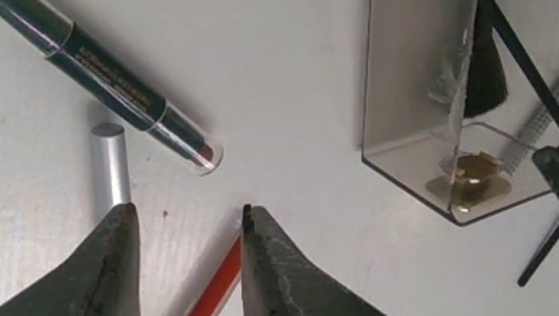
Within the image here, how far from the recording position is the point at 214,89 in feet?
0.95

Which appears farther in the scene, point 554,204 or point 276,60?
point 554,204

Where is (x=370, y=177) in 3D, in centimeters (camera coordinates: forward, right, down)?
(35.7, 4.4, 0.9)

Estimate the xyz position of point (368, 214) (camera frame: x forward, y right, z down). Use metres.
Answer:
(0.368, 0.044, 0.029)

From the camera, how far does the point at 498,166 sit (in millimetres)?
341

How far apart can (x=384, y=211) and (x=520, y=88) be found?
3.58 inches

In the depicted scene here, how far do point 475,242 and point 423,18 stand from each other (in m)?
0.19

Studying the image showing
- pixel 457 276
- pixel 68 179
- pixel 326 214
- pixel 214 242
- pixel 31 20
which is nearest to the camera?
pixel 31 20

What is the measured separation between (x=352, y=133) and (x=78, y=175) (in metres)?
0.14

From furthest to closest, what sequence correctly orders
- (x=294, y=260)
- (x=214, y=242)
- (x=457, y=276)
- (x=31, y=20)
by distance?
(x=457, y=276), (x=214, y=242), (x=31, y=20), (x=294, y=260)

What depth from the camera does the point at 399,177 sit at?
1.094ft

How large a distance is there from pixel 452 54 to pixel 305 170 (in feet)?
0.30

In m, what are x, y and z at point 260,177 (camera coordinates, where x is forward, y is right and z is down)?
(0.320, -0.010, 0.009)

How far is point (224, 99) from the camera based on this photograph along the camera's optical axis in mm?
293

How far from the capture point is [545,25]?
374 mm

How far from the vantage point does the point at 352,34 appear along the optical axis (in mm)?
316

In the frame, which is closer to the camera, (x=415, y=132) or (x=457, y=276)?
(x=415, y=132)

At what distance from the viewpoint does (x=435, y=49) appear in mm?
281

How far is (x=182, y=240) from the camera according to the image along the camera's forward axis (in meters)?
0.31

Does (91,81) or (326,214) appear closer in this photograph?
(91,81)

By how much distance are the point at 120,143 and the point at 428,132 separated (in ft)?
0.42

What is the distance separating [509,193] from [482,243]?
0.362 feet

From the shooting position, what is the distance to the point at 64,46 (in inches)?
9.05
